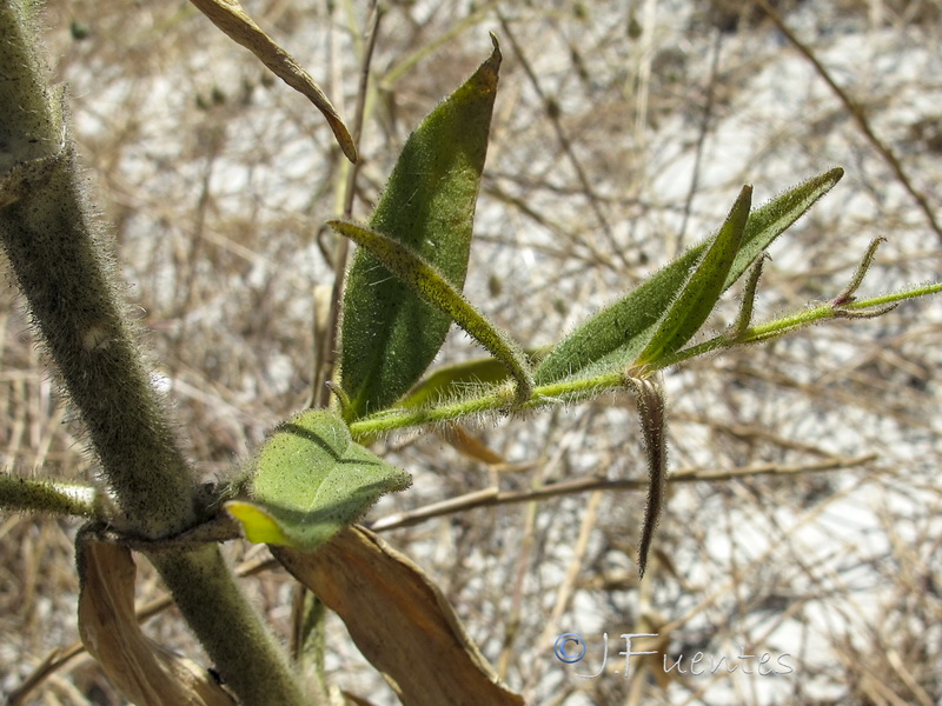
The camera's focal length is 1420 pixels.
Query: How long is the green lanceolate leaf seen at <429, 232> in actual size? (in m) Answer in a sentence.
Result: I'd put the green lanceolate leaf seen at <429, 232> at 0.048 m.
Query: Looking at this photo, what's the depth of the green lanceolate leaf seen at <429, 232>? (in m) Answer in a sentence.
Result: That's 0.172 m.
